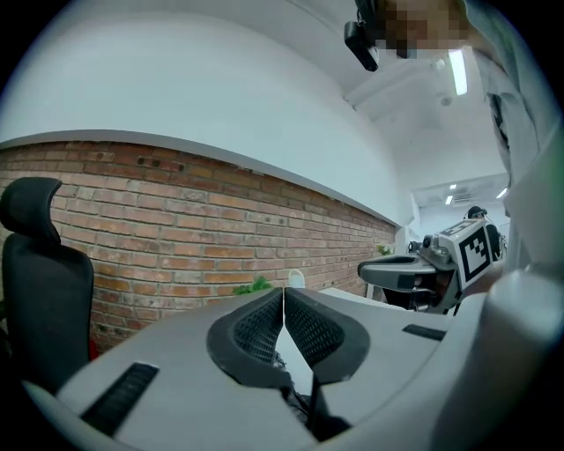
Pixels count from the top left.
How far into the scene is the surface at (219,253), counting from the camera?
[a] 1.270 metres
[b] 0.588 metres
b

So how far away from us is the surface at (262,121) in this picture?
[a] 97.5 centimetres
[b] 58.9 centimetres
b

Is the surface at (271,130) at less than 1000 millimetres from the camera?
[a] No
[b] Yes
b

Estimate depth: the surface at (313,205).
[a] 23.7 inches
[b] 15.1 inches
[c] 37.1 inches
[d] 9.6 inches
c

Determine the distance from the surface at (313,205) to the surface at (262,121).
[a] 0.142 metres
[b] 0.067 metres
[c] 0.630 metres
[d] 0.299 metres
c

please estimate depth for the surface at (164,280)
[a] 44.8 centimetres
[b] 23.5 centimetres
a

